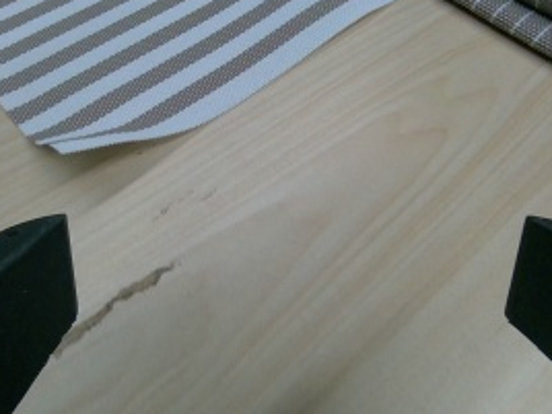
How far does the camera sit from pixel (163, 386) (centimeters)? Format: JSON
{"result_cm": 15.4}

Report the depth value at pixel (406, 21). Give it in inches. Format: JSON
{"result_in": 10.1}

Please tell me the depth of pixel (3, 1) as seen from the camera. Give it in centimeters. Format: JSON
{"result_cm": 25.4}

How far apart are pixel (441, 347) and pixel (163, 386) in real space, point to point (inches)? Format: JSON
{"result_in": 4.0}

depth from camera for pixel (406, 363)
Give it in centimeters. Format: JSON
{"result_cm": 16.3}

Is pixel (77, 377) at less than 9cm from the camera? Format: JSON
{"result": false}

